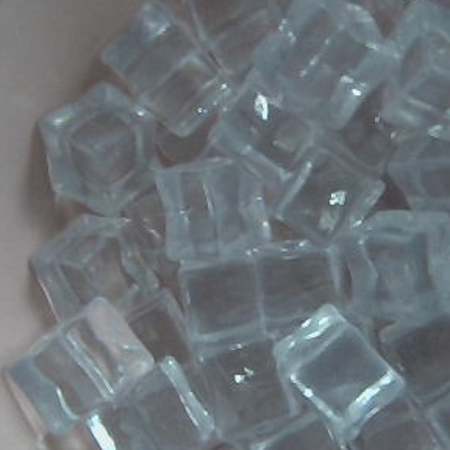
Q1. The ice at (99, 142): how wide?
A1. roughly 3.0 centimeters

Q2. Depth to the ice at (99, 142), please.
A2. roughly 18.0 centimeters

